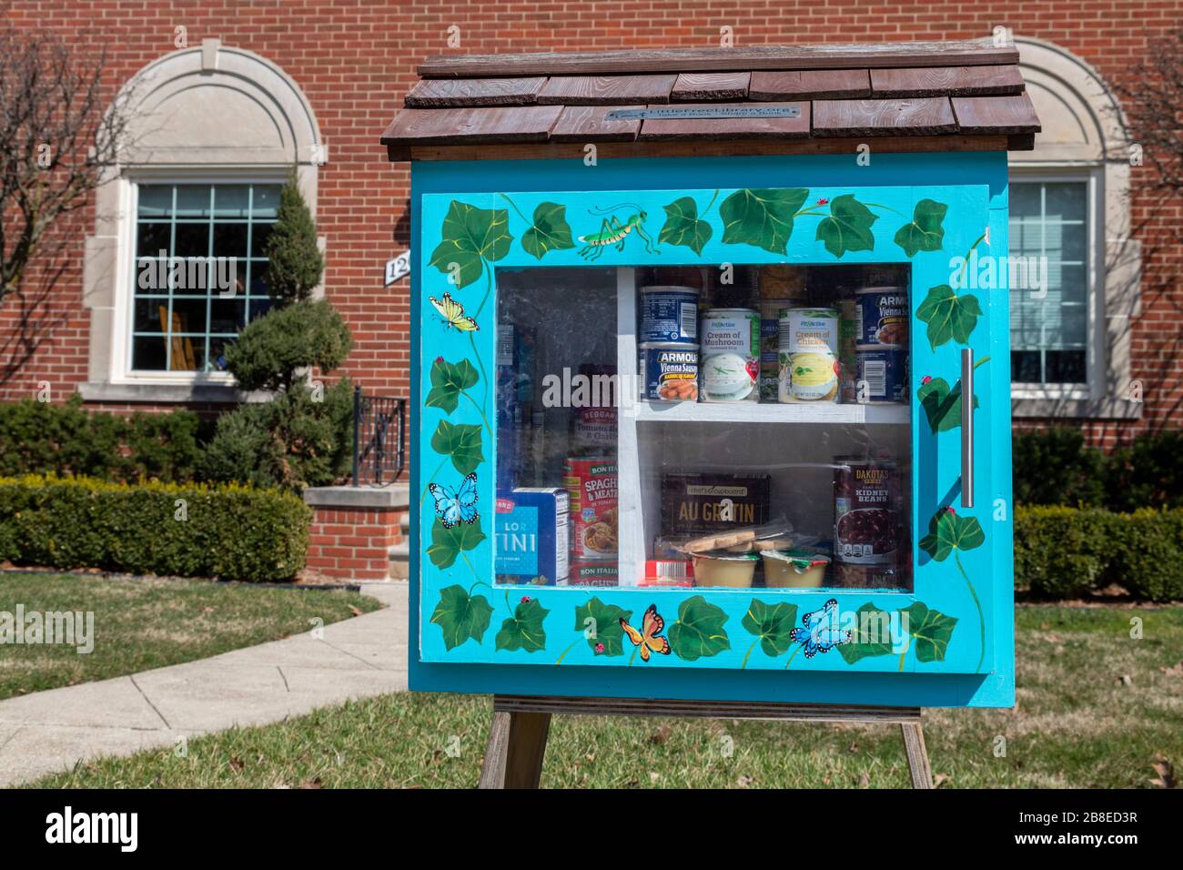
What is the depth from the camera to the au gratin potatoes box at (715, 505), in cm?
233.2
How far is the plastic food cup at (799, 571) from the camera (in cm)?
220.7
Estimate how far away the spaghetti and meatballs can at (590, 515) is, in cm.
227.1
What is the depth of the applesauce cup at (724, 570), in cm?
223.6
